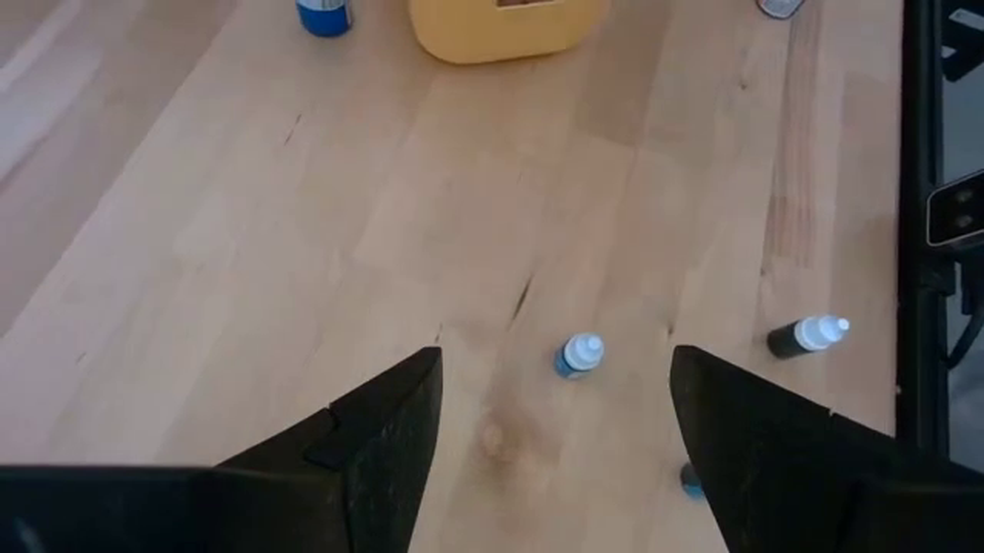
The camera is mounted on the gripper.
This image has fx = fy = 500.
L/R of the bottle located at <815, 332> w.r.t. gripper: Right.
forward reach from the fingertips to the bottle located at <815, 332>: 0.138 meters.
